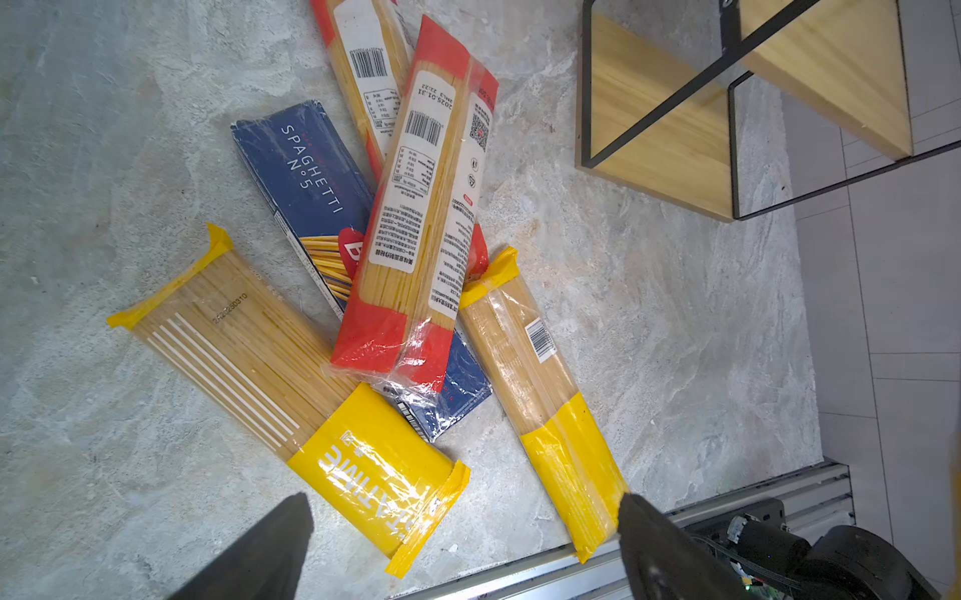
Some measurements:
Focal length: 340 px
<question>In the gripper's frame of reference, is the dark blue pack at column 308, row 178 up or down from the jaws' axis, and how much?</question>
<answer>5.8 cm up</answer>
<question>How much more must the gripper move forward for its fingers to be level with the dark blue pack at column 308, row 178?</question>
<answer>20.8 cm</answer>
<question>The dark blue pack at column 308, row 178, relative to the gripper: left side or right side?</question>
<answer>left</answer>
